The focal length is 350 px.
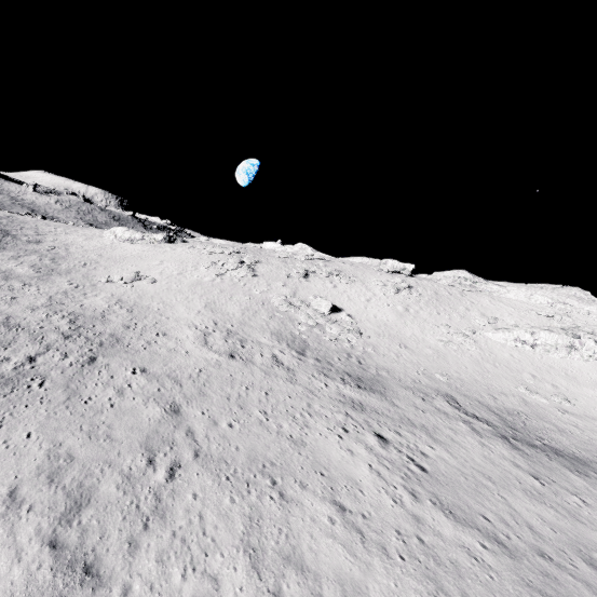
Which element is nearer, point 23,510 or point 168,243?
point 23,510

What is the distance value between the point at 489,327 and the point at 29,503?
4170cm

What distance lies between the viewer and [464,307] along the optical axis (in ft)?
144

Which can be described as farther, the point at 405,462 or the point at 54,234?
the point at 54,234

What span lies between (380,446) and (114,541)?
11502mm

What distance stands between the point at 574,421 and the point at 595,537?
48.7ft

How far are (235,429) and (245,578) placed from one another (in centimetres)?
664

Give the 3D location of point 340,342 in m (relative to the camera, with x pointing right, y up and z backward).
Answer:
(3.82, -4.03, -31.99)

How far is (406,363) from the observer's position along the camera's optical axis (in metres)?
30.7

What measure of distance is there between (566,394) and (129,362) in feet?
111

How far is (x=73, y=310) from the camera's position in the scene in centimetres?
2663

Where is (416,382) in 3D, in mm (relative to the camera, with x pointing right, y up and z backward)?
(9118, -6520, -27460)

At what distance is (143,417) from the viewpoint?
15.3m

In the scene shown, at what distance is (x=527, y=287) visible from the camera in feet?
176

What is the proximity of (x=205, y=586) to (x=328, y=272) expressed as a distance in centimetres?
3922

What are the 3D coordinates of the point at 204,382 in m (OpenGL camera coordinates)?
(-5.30, -4.71, -19.47)

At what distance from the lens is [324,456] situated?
15368 millimetres

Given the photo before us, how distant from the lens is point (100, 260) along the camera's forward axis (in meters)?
42.9

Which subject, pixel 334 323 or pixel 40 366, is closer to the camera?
pixel 40 366

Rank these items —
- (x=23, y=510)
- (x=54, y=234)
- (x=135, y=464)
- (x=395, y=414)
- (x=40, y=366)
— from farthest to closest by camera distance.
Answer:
1. (x=54, y=234)
2. (x=395, y=414)
3. (x=40, y=366)
4. (x=135, y=464)
5. (x=23, y=510)

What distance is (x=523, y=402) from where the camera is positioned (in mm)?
27612

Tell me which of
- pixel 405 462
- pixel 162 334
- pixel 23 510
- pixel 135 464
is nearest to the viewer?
pixel 23 510

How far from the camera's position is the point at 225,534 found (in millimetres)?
10784
